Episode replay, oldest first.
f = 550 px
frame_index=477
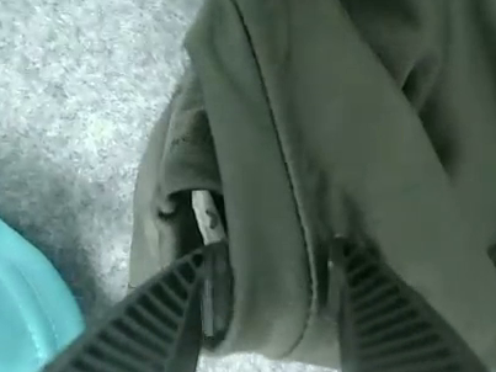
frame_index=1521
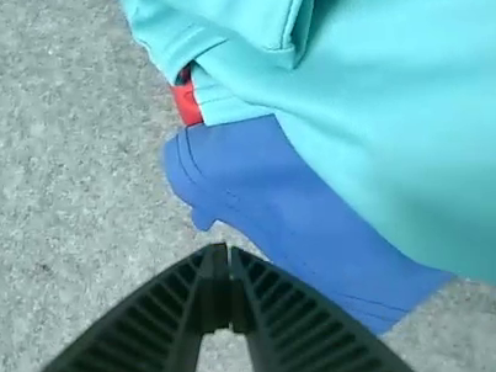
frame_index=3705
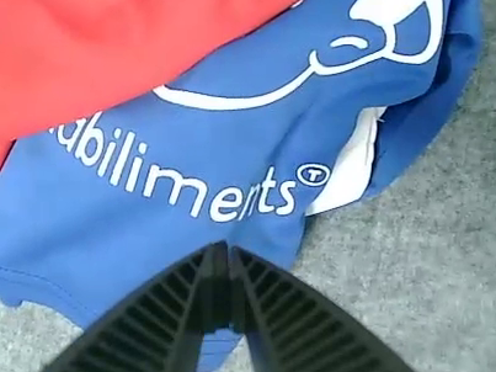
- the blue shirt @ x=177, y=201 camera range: 189 mm
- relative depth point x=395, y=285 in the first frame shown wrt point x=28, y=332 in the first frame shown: -58 mm
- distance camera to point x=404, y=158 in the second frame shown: 190 mm
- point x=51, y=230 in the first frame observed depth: 218 mm
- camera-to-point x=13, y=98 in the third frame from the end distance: 203 mm
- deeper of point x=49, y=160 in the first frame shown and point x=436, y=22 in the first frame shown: point x=49, y=160 in the first frame shown
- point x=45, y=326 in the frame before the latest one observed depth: 322 mm
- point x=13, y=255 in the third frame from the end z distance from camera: 193 mm
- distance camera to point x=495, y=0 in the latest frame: 233 mm
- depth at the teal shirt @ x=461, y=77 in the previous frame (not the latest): 183 mm
